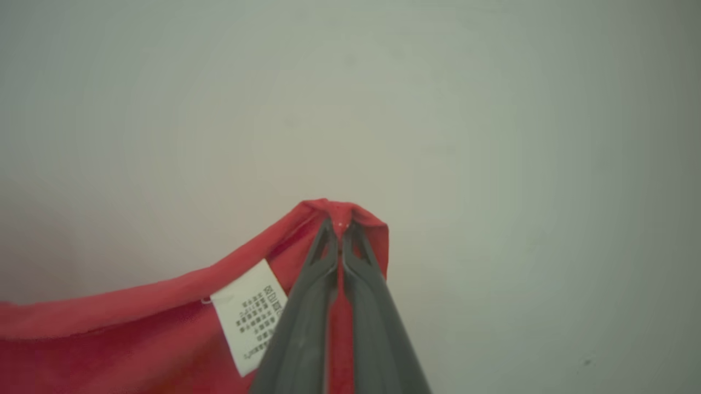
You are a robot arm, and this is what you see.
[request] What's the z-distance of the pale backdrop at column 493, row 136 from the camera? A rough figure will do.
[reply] 223 millimeters
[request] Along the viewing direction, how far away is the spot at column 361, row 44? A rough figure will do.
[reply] 233 millimeters
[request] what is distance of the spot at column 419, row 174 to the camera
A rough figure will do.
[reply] 211 millimeters
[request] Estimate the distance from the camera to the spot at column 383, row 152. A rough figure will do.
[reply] 216 millimeters
